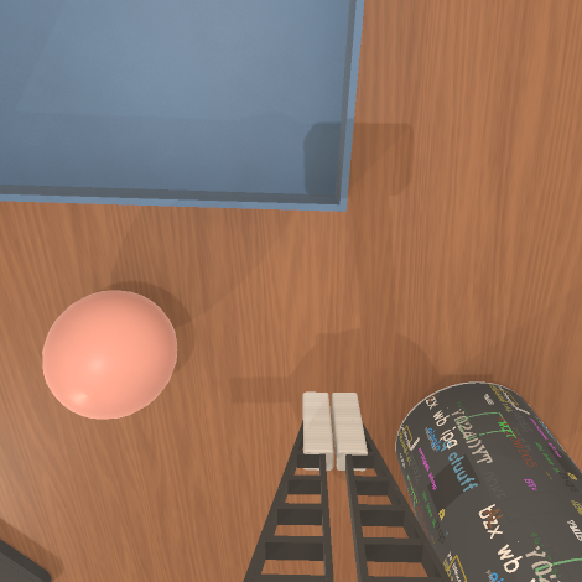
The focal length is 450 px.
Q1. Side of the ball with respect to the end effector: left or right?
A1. left

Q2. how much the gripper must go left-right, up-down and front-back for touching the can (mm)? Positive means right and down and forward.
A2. +67, +41, +0

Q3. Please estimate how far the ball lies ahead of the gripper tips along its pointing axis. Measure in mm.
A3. 11

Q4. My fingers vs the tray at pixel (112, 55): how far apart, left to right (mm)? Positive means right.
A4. -82

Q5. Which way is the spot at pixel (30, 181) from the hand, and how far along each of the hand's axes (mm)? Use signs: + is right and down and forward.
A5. -121, -65, +52

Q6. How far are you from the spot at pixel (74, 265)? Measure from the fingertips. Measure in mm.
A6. 127

